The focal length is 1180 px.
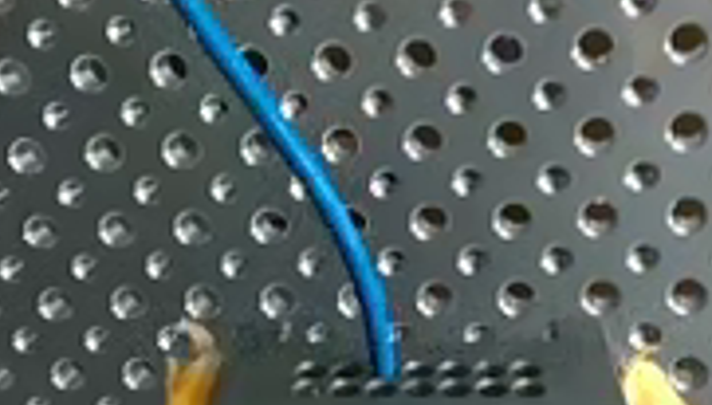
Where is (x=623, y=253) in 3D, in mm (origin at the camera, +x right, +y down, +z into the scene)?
(63, 12, 277)

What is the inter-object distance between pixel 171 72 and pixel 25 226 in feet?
0.186

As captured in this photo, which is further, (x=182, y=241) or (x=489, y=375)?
(x=182, y=241)

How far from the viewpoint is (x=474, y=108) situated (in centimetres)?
27.4

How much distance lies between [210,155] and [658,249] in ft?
0.360

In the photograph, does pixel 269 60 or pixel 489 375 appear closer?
pixel 489 375

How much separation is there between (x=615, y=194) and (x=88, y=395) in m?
0.148

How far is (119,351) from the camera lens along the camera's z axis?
12.23 inches

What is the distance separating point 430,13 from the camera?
0.269m

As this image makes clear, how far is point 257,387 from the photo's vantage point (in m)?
0.130

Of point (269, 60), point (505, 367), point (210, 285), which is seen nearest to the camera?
point (505, 367)

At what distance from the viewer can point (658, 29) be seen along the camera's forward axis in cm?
26.0

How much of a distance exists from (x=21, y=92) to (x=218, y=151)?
0.167 ft

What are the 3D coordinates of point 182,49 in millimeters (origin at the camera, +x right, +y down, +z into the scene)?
(-41, -36, 283)

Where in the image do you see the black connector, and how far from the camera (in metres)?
(418, 403), 0.125 metres

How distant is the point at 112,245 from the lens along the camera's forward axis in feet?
0.991

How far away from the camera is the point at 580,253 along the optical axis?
0.279 m

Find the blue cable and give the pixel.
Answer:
(218,49)

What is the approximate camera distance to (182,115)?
28.8 cm
